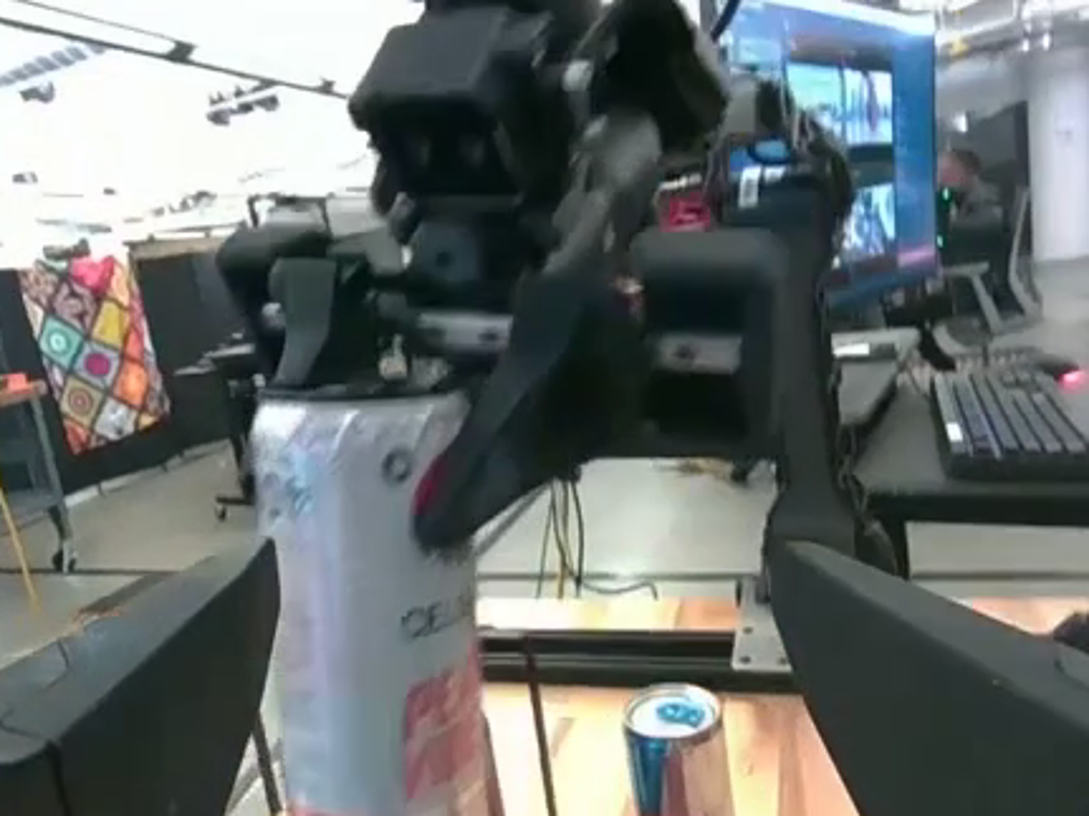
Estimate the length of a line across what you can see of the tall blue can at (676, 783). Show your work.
True span ≈ 5.1 cm
Opposite edges: (632, 789), (730, 777)
Span in the image = √((730 − 632)² + (789 − 777)²) = 99 px
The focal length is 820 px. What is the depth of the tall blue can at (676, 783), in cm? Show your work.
Distance = focal length × true span ÷ span in the image = 820 × 5.1 ÷ 99 = 42.2 cm
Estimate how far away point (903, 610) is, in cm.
8.2
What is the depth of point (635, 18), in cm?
29.2
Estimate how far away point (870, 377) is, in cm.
109.6
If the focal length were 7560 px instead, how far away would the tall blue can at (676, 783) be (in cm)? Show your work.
Distance = focal length × true span ÷ span in the image = 7560 × 5.1 ÷ 99 = 389.5 cm
